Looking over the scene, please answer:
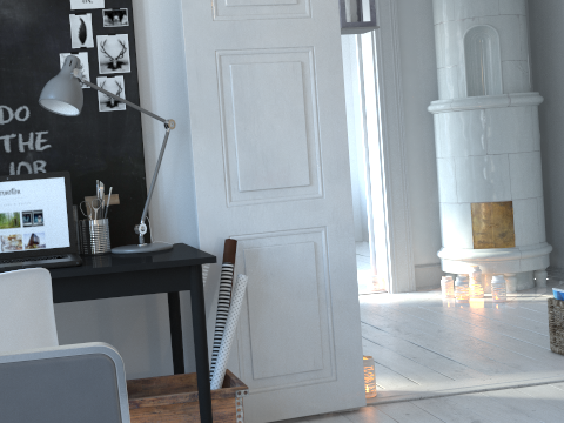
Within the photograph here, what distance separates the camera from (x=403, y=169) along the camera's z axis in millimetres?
7562

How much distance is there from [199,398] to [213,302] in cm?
62

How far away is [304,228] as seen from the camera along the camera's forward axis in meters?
4.17

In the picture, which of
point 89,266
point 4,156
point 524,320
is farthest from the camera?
point 524,320

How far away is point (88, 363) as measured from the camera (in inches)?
66.4

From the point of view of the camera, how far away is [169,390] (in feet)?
12.6

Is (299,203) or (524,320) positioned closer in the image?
(299,203)

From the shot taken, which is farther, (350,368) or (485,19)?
(485,19)

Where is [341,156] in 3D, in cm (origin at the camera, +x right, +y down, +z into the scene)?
(24, -22, 423)

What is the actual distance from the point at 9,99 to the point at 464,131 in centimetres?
399

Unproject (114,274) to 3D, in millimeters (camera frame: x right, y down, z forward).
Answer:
(-545, 205, 3362)

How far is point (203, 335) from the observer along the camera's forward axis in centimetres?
344

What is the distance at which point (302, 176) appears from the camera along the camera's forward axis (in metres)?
4.16

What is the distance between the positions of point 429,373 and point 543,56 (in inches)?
139

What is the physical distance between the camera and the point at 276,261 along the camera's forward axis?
13.5 feet

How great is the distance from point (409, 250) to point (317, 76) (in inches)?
142

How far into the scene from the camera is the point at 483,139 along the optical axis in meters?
7.13

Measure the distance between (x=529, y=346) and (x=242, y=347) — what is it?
76.6 inches

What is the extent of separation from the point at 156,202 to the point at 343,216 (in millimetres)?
755

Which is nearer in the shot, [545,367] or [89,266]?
[89,266]

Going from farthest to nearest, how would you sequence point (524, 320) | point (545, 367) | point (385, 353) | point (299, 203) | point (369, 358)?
point (524, 320), point (385, 353), point (545, 367), point (369, 358), point (299, 203)

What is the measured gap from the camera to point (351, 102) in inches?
460

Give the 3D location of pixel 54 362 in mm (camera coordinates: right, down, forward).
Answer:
(-369, 246, 1670)
